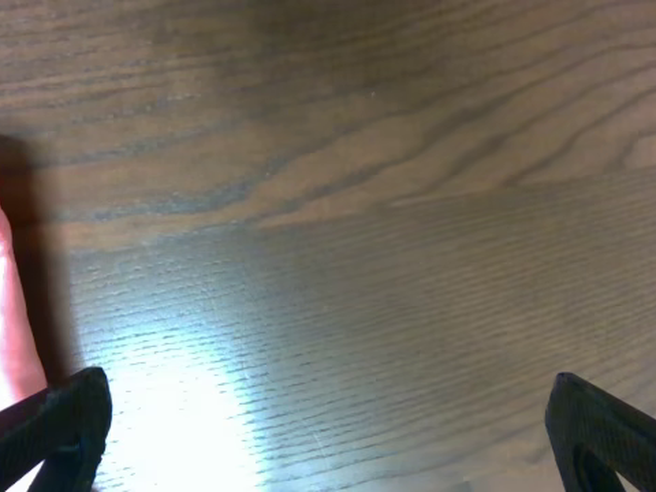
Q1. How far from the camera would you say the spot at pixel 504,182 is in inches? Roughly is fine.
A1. ~10 inches.

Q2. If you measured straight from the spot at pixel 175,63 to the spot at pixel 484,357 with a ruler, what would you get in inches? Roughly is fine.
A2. ~9 inches.

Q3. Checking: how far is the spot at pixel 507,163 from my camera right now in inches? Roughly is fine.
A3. ~10 inches.

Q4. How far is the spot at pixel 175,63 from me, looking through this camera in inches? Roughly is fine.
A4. ~9 inches.

